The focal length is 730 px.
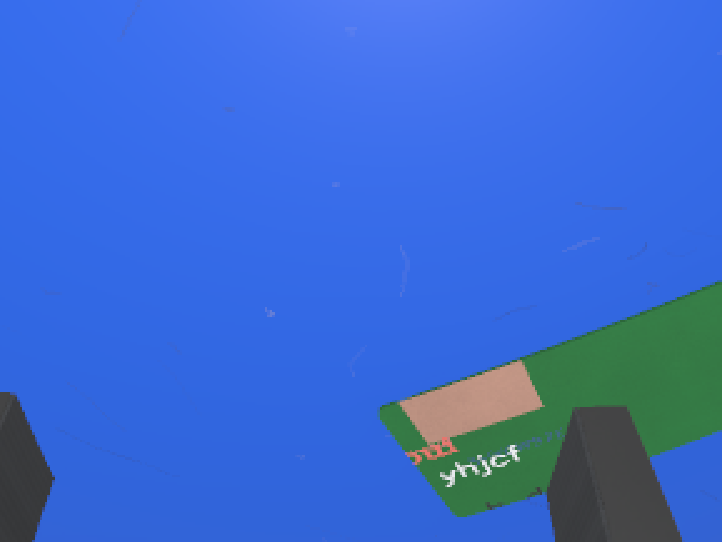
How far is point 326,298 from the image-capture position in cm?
14.6

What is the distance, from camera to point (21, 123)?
12.1 centimetres

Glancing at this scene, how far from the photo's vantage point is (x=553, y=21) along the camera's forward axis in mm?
110

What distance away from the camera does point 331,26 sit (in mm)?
111

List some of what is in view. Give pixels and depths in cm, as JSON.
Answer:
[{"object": "card", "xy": [533, 395], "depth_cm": 16.3}]

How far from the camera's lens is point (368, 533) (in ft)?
0.662

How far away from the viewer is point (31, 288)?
5.71 inches
